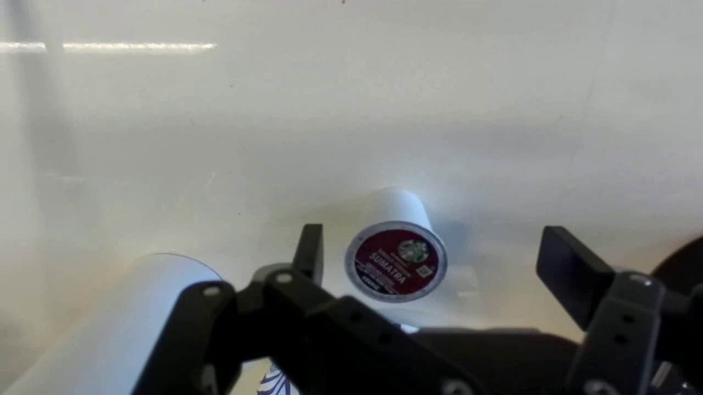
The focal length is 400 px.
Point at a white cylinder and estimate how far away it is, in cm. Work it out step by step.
Pixel: (396, 253)
Opposite edges: (359, 232), (446, 267)
Size in pixels = √((446 - 359)² + (267 - 232)²) = 94 px
Actual size ≈ 4.5 cm
Distance from the camera = focal length · actual size / size in pixels = 400 · 4.5 / 94 = 19.1 cm
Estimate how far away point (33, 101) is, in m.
0.213
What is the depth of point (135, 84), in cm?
20.5
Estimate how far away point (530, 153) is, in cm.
21.1
